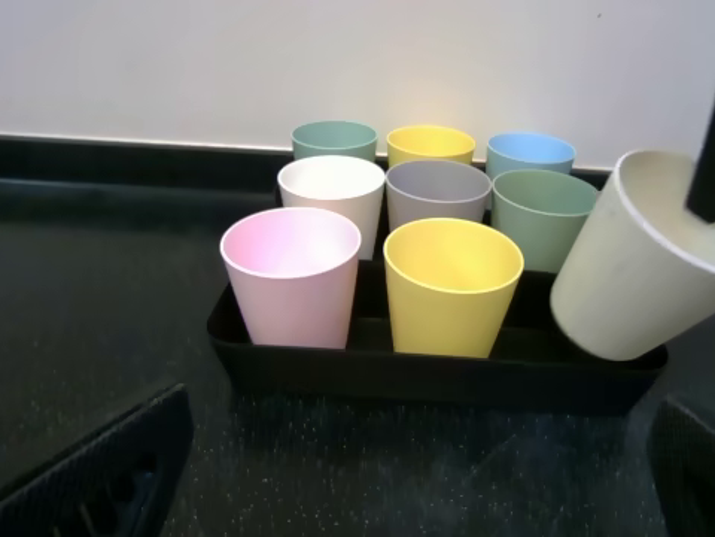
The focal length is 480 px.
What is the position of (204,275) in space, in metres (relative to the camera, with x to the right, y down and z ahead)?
(-0.123, 0.005, 0.403)

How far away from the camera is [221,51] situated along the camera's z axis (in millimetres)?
461

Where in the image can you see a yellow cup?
[453,284]

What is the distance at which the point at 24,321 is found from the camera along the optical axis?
358 mm

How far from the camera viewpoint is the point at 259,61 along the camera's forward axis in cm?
46.0

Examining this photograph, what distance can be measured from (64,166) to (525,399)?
20.30 inches

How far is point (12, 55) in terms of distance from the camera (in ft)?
1.608

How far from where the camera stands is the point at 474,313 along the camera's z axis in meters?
0.246

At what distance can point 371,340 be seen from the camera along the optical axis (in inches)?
13.05

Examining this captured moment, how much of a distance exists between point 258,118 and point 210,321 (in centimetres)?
27.6

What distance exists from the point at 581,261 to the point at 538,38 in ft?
0.940

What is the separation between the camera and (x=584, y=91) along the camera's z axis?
0.431 meters

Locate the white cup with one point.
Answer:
(668, 261)

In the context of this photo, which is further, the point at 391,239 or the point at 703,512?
the point at 391,239

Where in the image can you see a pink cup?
(291, 276)

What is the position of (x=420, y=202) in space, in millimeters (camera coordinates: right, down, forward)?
(44, -45, 327)

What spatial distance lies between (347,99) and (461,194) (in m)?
0.169

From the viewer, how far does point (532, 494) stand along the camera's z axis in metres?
0.236

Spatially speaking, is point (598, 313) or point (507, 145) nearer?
point (598, 313)

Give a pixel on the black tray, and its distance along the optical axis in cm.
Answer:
(435, 379), 26.5 cm
